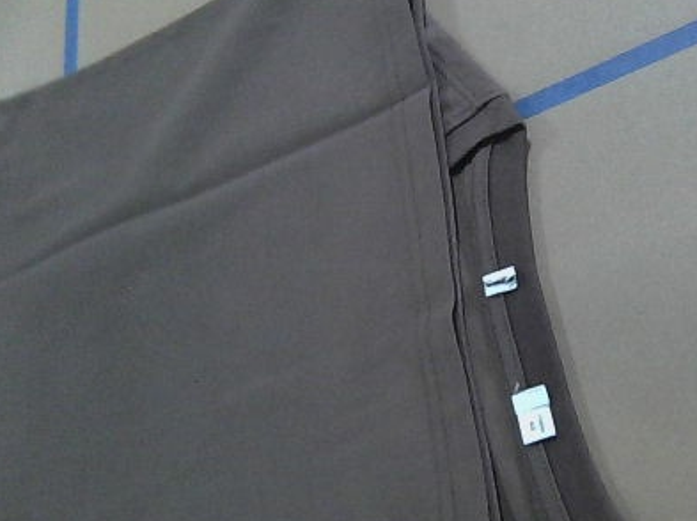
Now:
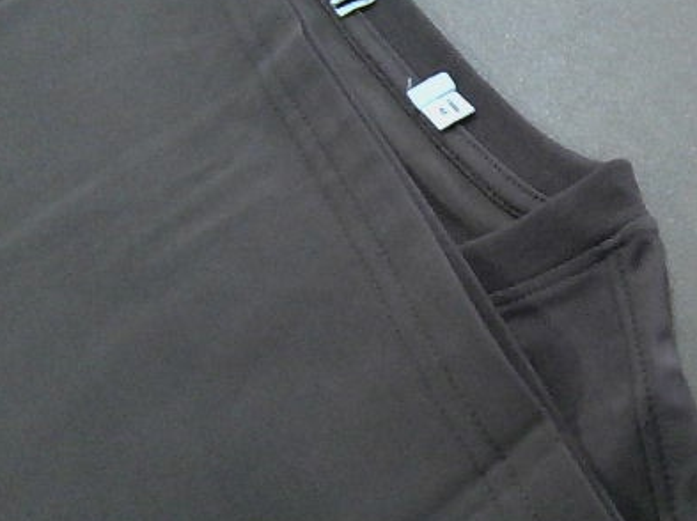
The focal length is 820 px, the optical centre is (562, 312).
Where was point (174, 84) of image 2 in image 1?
[361, 306]
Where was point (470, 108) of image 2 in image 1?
[553, 431]
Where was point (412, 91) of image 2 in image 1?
[516, 396]
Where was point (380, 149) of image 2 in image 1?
[479, 441]
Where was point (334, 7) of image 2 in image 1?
[484, 285]
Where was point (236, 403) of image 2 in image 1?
out of view
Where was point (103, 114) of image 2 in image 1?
[311, 313]
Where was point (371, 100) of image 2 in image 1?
[487, 388]
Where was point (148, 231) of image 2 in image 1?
[318, 434]
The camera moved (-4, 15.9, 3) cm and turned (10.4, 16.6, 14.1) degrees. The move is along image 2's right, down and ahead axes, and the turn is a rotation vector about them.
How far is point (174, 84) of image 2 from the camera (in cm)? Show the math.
In image 1: (361, 306)
Lens distortion: small
With the camera's turn undone = (361, 306) rotated by (-10.4, -16.6, -14.1) degrees = (101, 554)
Shift in y = 554 - 84 = 470 px
Pixels from centre = 554 - 312 = 242 px
Depth = (focal length * move down - pixels from centre * move ahead) / shift = (820 * 15.9 - 242 * 3) / 470 = (13038 - 726) / 470 = 12312 / 470 = 26.2 cm
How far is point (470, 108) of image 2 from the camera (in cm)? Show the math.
In image 1: (553, 431)
Lens distortion: small
With the camera's turn undone = (553, 431) rotated by (-10.4, -16.6, -14.1) degrees = (356, 626)
Shift in y = 626 - 108 = 518 px
Pixels from centre = 626 - 312 = 314 px
Depth = (focal length * move down - pixels from centre * move ahead) / shift = (820 * 15.9 - 314 * 3) / 518 = (13038 - 942) / 518 = 12096 / 518 = 23.4 cm
